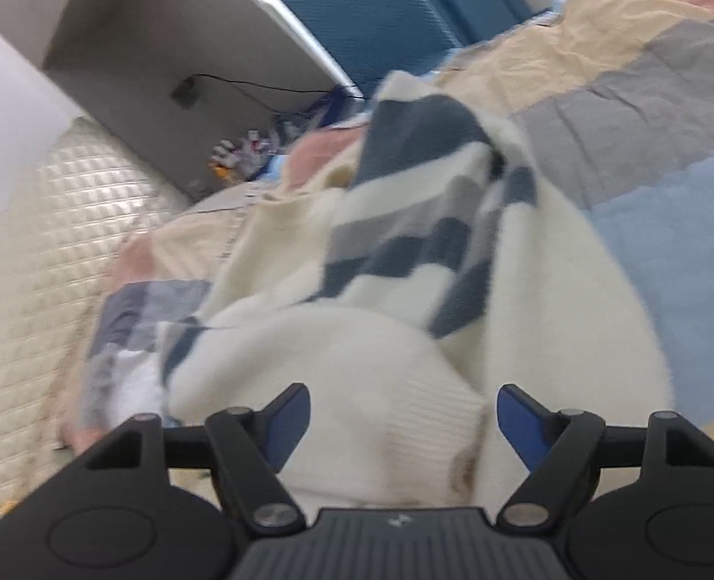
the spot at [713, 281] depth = 6 inches
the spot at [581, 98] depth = 12 inches
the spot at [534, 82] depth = 15 inches
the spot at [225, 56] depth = 48 inches
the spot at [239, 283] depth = 21 inches
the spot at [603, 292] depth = 8 inches
